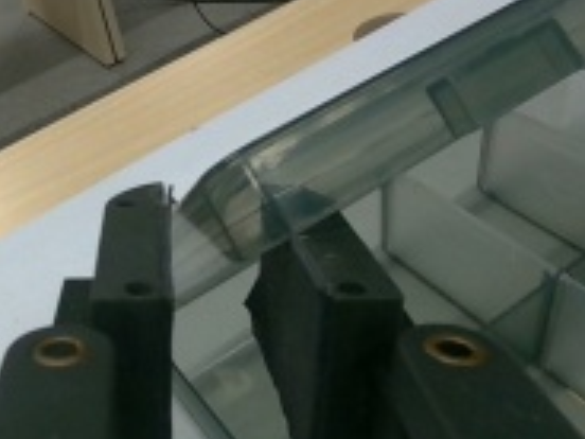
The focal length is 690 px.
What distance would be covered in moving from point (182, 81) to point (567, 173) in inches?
9.34

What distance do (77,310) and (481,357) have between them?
0.046 m

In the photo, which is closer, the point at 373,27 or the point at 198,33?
the point at 373,27

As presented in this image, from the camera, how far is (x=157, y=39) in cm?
181.0

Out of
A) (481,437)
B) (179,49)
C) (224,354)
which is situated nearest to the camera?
(481,437)

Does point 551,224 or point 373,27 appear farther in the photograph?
point 373,27

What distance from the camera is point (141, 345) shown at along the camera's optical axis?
0.077 meters

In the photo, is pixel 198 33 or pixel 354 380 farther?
pixel 198 33

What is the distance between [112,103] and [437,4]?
193mm

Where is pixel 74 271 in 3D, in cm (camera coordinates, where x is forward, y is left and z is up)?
(27.4, 8.9, -2.2)

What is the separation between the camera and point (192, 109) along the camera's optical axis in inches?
15.40

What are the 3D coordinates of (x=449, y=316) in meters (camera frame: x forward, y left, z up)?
(0.242, -0.050, -0.032)

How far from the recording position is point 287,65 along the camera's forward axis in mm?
414

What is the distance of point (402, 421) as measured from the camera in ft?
0.237

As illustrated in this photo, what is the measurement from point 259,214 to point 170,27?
186.8cm

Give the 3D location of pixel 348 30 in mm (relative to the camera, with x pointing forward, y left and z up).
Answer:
(436, -32, 117)

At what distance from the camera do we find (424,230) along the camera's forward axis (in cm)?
23.9

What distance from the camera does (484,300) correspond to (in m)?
0.232

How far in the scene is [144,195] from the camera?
0.106 m

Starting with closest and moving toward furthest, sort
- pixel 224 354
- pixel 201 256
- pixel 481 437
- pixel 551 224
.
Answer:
pixel 481 437 < pixel 201 256 < pixel 224 354 < pixel 551 224

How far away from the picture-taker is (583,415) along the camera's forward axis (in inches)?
8.36

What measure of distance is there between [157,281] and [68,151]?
0.317 meters

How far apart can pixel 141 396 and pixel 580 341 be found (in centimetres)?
15.7
